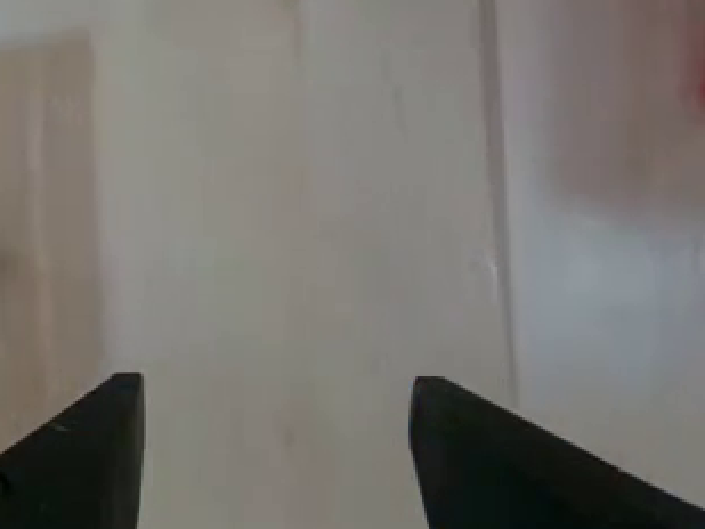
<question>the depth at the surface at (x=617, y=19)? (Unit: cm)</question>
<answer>I'd say 17.5 cm.</answer>
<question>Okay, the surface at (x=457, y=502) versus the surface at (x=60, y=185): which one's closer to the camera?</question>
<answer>The surface at (x=457, y=502) is closer to the camera.</answer>
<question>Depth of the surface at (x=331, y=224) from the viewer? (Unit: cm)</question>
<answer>17.2 cm, roughly.</answer>
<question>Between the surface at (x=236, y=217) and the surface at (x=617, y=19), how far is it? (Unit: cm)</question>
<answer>approx 9.4 cm</answer>
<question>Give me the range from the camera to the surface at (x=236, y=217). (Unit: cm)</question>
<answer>Roughly 17.3 cm.</answer>
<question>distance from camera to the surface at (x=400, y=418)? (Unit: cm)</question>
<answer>Estimated at 16.8 cm.</answer>
